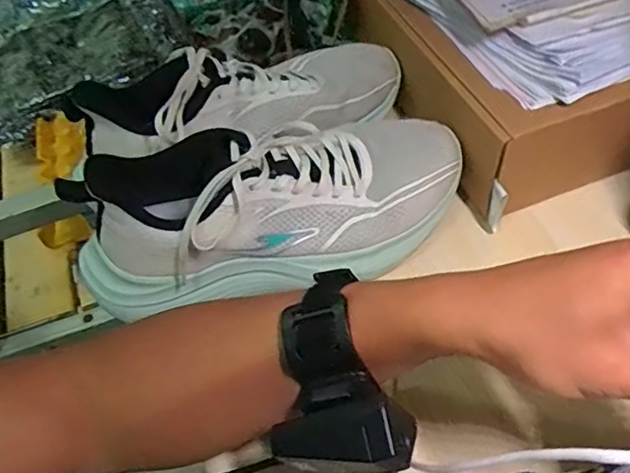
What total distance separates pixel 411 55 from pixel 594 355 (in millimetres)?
336

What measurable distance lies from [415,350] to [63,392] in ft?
0.640

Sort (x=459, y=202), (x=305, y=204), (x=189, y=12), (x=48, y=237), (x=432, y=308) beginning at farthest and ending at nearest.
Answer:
(x=189, y=12)
(x=48, y=237)
(x=459, y=202)
(x=305, y=204)
(x=432, y=308)

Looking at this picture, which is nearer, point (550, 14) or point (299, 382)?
point (299, 382)

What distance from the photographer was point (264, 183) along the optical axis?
37.3cm

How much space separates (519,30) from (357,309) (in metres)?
0.256

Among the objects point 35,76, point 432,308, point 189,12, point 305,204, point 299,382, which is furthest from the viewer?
point 189,12

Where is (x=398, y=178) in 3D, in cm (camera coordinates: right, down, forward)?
(6.1, -4.2, 41.3)

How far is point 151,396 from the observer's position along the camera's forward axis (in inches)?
12.38

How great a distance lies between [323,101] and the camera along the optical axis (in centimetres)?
45.9

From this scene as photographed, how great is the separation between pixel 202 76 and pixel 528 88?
0.786 ft

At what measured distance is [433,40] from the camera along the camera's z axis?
461 millimetres

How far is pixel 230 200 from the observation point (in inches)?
14.21

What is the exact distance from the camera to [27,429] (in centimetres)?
30.7

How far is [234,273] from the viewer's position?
392mm

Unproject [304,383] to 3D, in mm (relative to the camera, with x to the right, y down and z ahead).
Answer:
(-6, 77, 296)

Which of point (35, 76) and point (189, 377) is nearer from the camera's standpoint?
point (189, 377)

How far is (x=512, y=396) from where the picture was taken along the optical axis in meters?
0.363

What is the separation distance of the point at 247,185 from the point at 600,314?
8.51 inches

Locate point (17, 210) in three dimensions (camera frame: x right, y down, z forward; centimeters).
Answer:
(-32.0, -2.8, 61.5)

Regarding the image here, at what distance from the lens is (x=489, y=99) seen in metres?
0.412

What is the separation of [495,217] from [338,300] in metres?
0.187

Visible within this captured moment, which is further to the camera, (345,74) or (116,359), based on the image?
(345,74)
